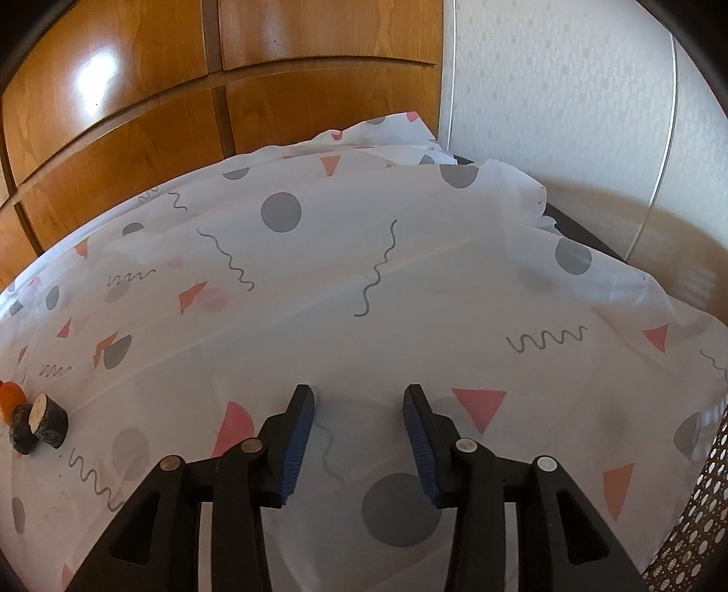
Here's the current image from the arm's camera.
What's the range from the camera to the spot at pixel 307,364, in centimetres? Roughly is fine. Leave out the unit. 14
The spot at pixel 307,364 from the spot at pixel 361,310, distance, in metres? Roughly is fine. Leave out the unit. 0.04
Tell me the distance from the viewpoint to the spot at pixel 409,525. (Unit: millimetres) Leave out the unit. 84
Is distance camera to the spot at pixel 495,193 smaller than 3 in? No.
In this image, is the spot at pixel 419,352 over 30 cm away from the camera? No.
